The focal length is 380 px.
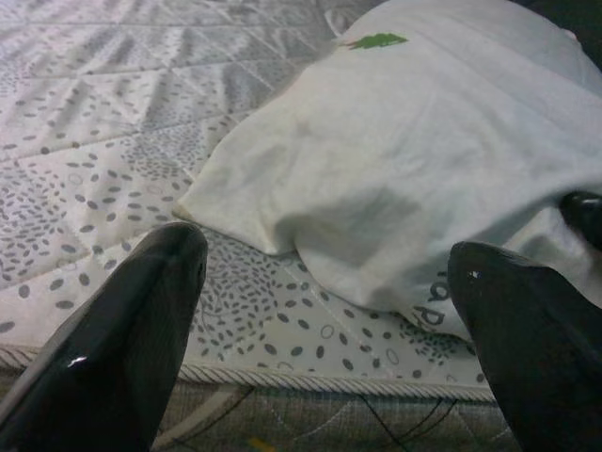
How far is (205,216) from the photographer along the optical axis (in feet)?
0.937

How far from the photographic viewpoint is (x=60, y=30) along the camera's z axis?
0.401 metres

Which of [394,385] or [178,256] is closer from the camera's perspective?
[178,256]

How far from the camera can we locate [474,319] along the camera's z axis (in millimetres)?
89

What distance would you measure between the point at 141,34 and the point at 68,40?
0.086 meters

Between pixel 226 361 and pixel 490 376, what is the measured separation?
0.167m

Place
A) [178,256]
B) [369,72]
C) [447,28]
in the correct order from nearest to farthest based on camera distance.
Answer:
[178,256] → [369,72] → [447,28]

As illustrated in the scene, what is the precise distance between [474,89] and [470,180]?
0.239 feet

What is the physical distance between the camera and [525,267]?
0.078 meters

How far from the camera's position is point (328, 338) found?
0.252 meters

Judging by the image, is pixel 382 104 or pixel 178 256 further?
pixel 382 104

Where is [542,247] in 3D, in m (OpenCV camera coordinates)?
(0.134, 0.011, 0.218)

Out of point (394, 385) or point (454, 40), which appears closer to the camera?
point (394, 385)

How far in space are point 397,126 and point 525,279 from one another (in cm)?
19.2

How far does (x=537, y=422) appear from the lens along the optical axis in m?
0.069

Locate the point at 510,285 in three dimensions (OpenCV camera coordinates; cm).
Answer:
(4.0, 1.2, 7.6)

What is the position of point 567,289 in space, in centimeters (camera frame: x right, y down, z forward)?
(4.7, 1.1, 6.9)

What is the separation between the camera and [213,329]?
9.01 inches

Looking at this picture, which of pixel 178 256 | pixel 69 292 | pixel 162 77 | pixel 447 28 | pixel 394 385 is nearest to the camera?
pixel 178 256

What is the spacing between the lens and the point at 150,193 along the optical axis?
28.5cm

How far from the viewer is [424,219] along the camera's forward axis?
232 mm

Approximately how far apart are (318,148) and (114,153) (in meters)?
0.165

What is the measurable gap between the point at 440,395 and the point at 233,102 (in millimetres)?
340
